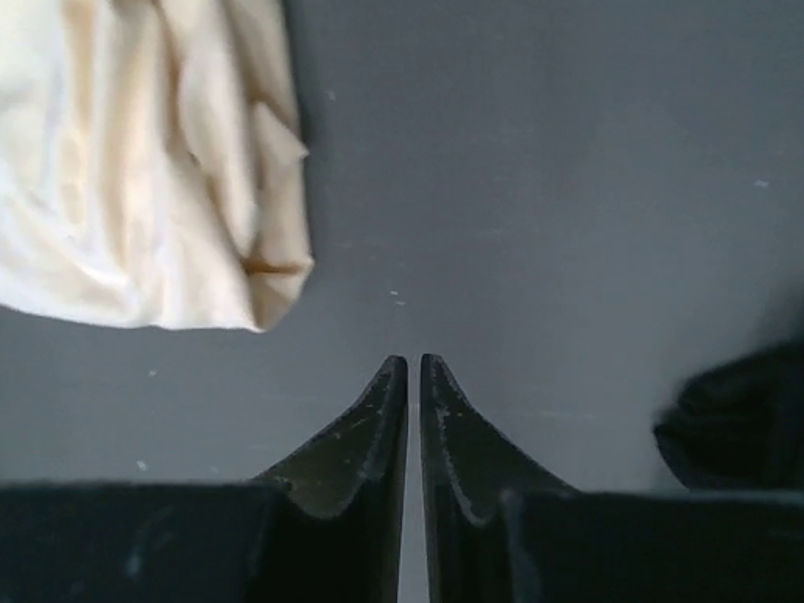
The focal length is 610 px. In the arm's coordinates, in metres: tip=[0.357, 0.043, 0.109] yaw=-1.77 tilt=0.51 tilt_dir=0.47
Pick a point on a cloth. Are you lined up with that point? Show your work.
Cloth: pixel (119, 153)
Spot straight below the gripper: (501, 227)
Error right in the image ≈ -0.129 m
Error up in the image ≈ 0.028 m
Image right, in the arm's axes = (cos(yaw), sin(yaw)) = (cos(-1.77), sin(-1.77)) = (-0.198, -0.980)
Image up, in the arm's axes = (-sin(yaw), cos(yaw)) = (0.980, -0.198)
Move = error right × image right + error up × image up = -0.129 × (-0.198, -0.980) + 0.028 × (0.980, -0.198) = (0.053, 0.121) m
Goal = tip + move = (0.357, 0.043) + (0.053, 0.121) = (0.410, 0.164) m
Distance to move = √(0.053² + 0.121²) = 0.132 m
Lined up (within 0.02 m)? 0.132 ≥ 0.02, so no
